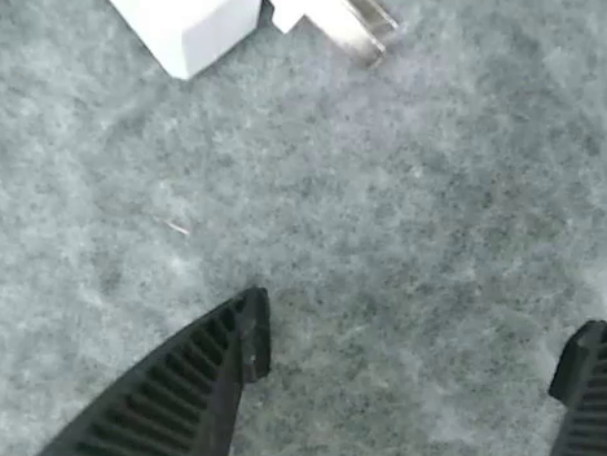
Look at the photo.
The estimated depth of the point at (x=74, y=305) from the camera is 11.8 centimetres.
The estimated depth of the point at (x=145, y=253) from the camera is 11.9 centimetres.
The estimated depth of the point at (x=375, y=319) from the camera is 12.8 centimetres.
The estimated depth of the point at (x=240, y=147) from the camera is 12.0 centimetres.
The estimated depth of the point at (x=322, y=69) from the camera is 12.1 centimetres.
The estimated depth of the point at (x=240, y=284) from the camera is 12.2 centimetres.
